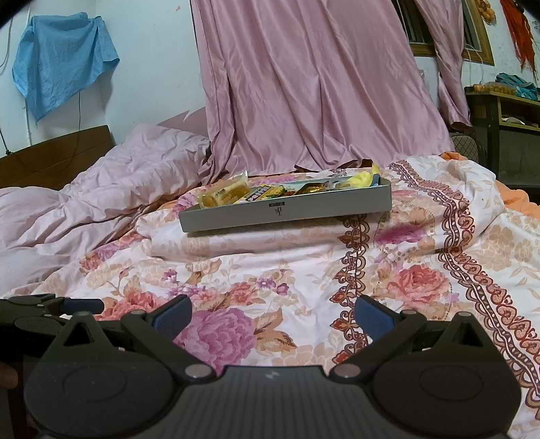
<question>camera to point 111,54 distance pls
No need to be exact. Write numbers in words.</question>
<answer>One thousand three hundred thirty-one millimetres.</answer>
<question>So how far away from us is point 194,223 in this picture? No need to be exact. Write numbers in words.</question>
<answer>Four hundred twenty-one millimetres.</answer>
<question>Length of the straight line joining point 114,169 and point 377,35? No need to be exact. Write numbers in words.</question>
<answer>One thousand three hundred forty-eight millimetres.</answer>
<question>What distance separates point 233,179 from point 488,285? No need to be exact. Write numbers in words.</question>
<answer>Four hundred ninety-eight millimetres.</answer>
